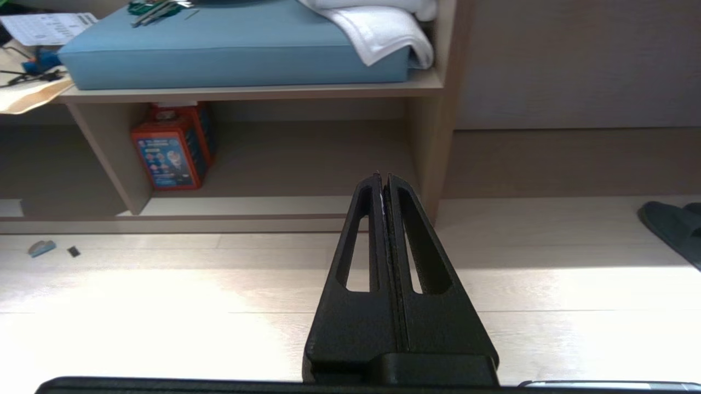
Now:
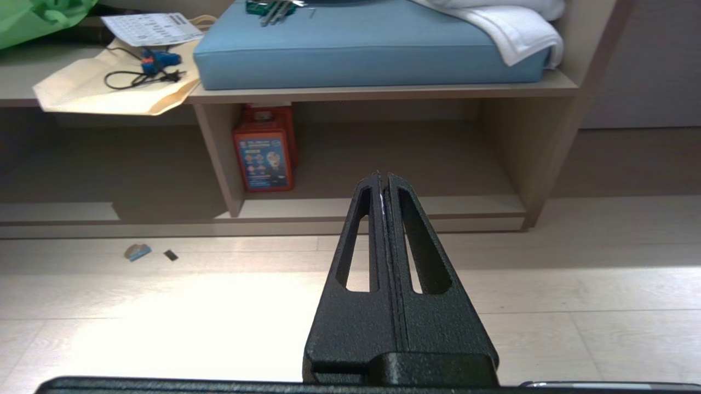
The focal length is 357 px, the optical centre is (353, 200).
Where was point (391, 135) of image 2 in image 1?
[313, 134]
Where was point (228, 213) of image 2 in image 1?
[129, 211]
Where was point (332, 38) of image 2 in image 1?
[195, 39]
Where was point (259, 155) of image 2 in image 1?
[160, 154]
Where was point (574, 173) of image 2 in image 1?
[493, 173]
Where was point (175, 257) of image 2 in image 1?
[77, 253]
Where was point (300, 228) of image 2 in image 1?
[201, 226]
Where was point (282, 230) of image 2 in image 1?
[184, 227]
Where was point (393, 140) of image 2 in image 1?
[313, 139]
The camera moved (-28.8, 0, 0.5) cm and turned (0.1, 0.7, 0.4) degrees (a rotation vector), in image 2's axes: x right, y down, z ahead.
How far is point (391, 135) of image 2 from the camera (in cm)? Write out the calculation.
Same point in image 1: (313, 134)
Lens distortion: small
Without the rotation = (313, 134) rotated by (-0.1, -0.7, -0.4) degrees = (308, 135)
Parallax in x = 308 − 391 = -83 px
Pixels from centre = 308 − 353 = -45 px
Depth = (focal length × move right − pixels from centre × move ahead) / parallax = (357 × (-28.8) − (-45) × 0.5) / (-83) = (-10281.6 − (-22.5)) / (-83) = -10259.1 / (-83) = 123.6 cm
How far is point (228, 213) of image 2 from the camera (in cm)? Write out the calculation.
Same point in image 1: (129, 211)
Lens distortion: small
Without the rotation = (129, 211) rotated by (-0.1, -0.7, -0.4) degrees = (123, 213)
Parallax in x = 123 − 228 = -105 px
Pixels from centre = 123 − 353 = -230 px
Depth = (focal length × move right − pixels from centre × move ahead) / parallax = (357 × (-28.8) − (-230) × 0.5) / (-105) = (-10281.6 − (-115)) / (-105) = -10166.6 / (-105) = 96.8 cm
